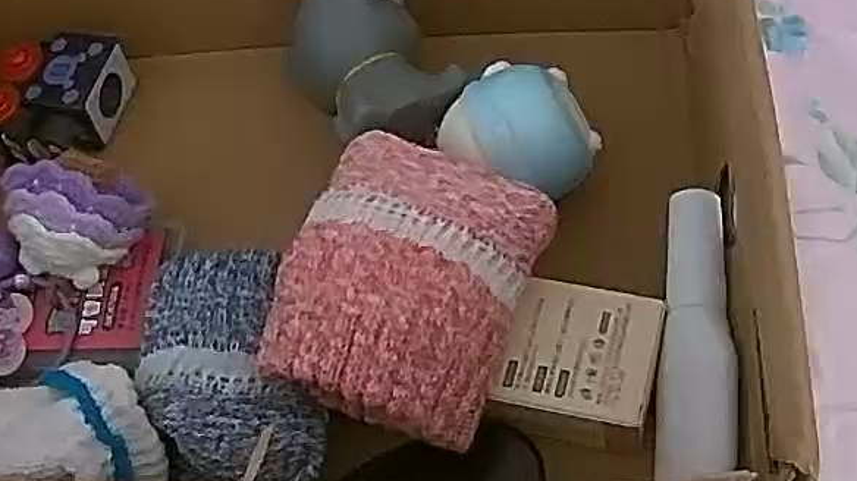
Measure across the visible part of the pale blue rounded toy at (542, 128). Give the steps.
Actual size: about 4.5 cm
Edges: (460, 95), (597, 150)
Apparent size = sqrt((597 - 460)^2 + (150 - 95)^2) = 148 px
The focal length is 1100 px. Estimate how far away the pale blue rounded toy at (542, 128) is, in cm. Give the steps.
Depth = focal length * actual size / apparent size = 1100 * 4.5 / 148 = 33.4 cm
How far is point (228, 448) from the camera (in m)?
0.29
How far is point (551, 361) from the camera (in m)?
0.31
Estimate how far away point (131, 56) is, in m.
0.42
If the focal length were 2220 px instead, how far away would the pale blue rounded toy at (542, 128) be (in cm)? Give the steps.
Depth = focal length * actual size / apparent size = 2220 * 4.5 / 148 = 67.5 cm
